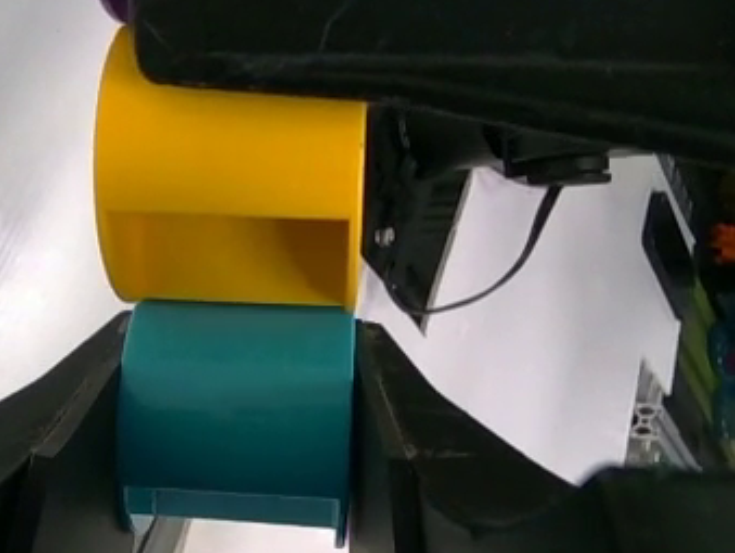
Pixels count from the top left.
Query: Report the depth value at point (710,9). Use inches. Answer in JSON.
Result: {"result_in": 3.4}
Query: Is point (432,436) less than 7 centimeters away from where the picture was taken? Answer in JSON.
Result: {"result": false}
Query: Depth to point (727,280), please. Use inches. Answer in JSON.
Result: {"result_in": 162.5}
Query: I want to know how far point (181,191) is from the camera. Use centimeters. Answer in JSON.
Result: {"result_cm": 9.9}
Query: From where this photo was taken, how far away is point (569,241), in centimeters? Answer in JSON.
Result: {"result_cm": 74.1}
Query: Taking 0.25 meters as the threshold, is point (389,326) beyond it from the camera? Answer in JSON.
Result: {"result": true}
